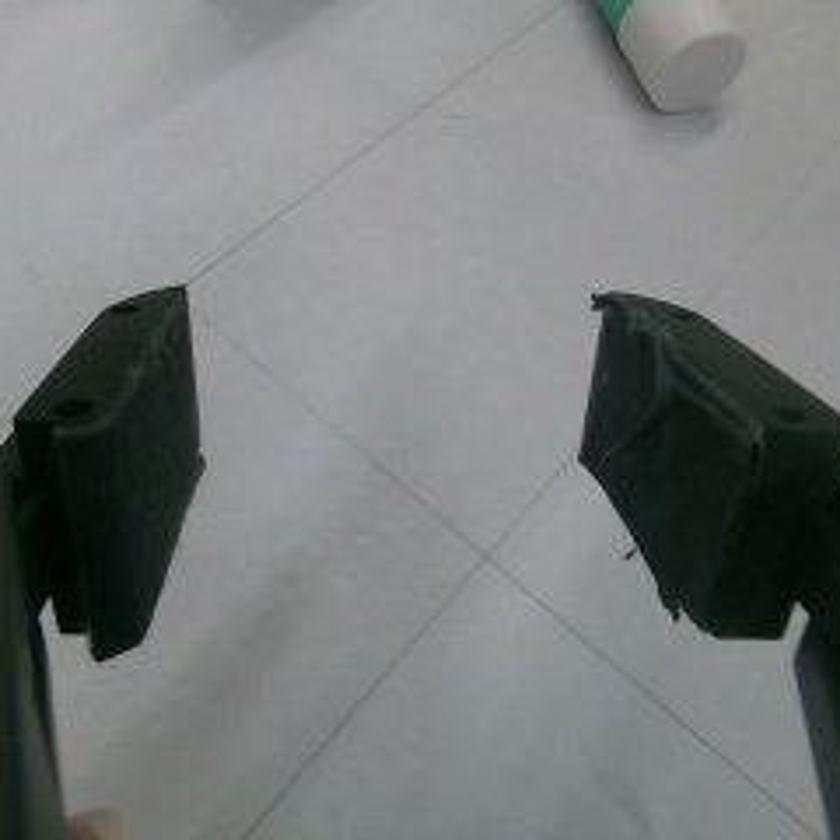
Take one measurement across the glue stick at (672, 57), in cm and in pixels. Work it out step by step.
Physical size ≈ 3.0 cm
Endpoints: (624, 57), (743, 57)
Size in pixels = 743 - 624 = 119 px
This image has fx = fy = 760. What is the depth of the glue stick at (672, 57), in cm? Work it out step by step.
Depth = focal length × physical size / size in pixels = 760 × 3.0 / 119 = 19.2 cm
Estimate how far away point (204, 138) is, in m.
0.203
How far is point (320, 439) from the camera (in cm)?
16.2
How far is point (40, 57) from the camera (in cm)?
21.6
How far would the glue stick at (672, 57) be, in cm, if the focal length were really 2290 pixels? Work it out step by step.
Depth = focal length × physical size / size in pixels = 2290 × 3.0 / 119 = 57.7 cm
